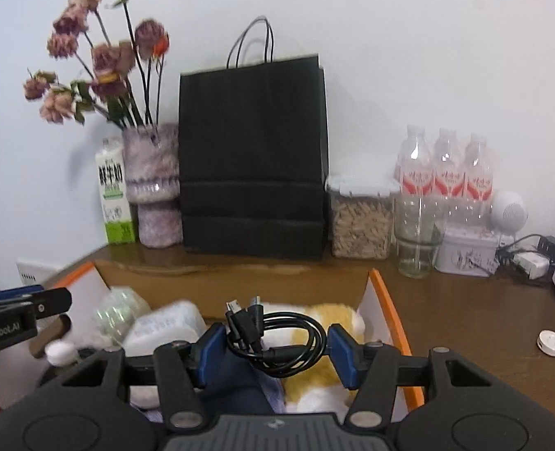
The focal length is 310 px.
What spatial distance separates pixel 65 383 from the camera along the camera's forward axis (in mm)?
58

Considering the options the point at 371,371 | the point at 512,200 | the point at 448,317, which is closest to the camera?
the point at 371,371

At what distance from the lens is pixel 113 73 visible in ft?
1.338

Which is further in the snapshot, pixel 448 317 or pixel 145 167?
pixel 145 167

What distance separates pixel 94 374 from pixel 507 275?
1.835ft

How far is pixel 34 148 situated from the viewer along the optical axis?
2.489ft

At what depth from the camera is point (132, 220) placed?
61.6cm

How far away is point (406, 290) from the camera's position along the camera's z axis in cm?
39.0

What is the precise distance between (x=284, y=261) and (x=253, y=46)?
1.396 feet

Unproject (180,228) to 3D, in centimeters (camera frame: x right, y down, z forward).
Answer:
(-19.6, 0.3, 59.7)

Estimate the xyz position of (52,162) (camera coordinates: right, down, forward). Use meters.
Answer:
(-0.695, -0.217, 0.750)

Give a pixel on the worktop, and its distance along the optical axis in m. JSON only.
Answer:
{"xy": [482, 331], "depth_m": 0.282}

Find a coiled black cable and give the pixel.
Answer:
(277,341)

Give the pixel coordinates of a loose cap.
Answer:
(551, 343)

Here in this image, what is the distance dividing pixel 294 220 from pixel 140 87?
40.2 cm

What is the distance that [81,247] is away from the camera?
80.6cm

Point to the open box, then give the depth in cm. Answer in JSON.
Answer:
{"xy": [390, 310], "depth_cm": 21.7}

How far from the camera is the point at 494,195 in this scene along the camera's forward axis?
468 mm

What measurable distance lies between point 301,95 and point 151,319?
37.4cm

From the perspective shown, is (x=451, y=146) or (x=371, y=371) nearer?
(x=371, y=371)

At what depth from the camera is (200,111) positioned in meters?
0.494
